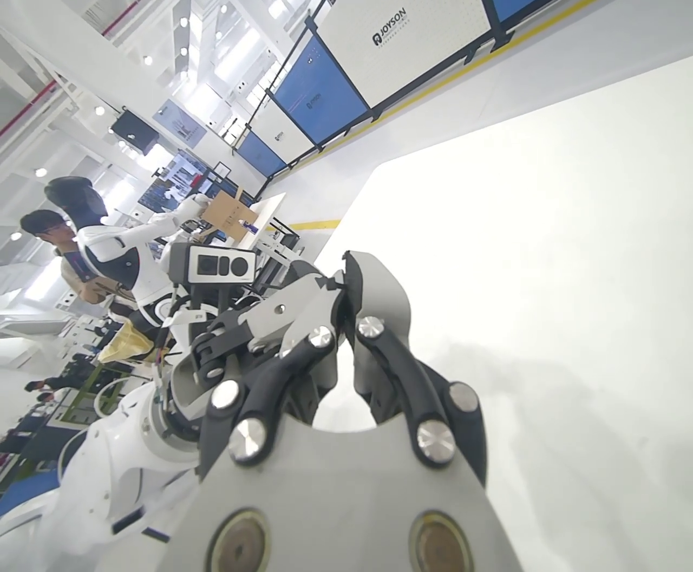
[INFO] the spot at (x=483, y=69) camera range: 6.7 ft.
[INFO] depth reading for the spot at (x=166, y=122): 12.4 ft.
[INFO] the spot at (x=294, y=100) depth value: 11.7 ft.
